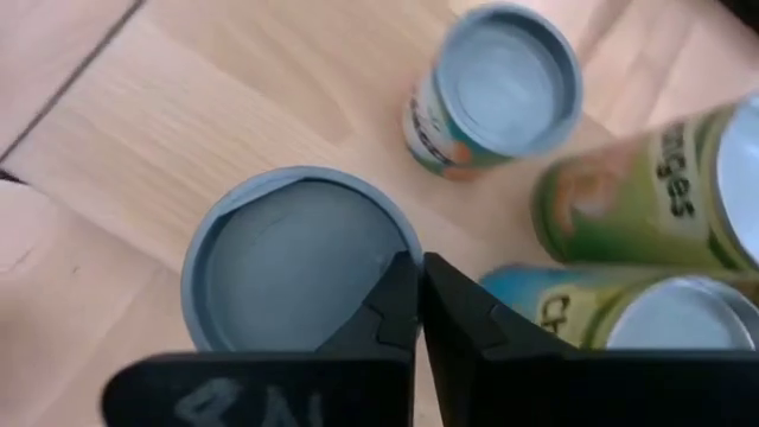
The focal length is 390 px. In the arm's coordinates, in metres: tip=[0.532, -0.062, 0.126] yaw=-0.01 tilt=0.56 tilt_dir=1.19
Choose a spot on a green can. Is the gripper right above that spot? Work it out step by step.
Green can: at (491, 112)
Where the gripper would land: (360, 277)
Gap right in the image ≈ 0.047 m
Gap up in the image ≈ 0.070 m
Image right, in the arm's axes = (cos(yaw), sin(yaw)) = (cos(-0.01), sin(-0.01)) = (1.000, -0.010)
Image up, in the arm's axes = (-sin(yaw), cos(yaw)) = (0.010, 1.000)
Move = gap right × image right + gap up × image up = 0.047 × (1.000, -0.010) + 0.070 × (0.010, 1.000) = (0.048, 0.070) m
Target = tip + move = (0.532, -0.062) + (0.048, 0.070) = (0.580, 0.008) m
Length of the move = √(0.048² + 0.070²) = 0.085 m
Lined up (within 0.02 m)? 0.085 ≥ 0.02, so no
